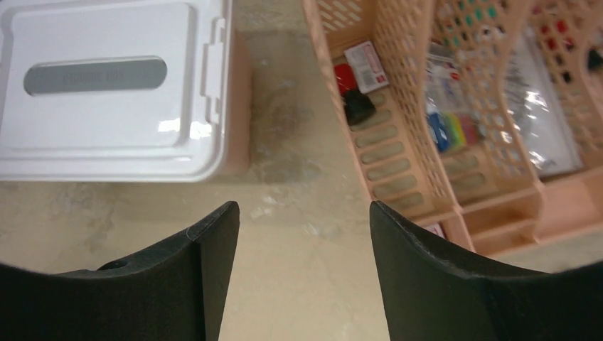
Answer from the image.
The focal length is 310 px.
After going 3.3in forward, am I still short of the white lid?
yes
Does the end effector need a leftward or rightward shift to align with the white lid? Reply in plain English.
Left.
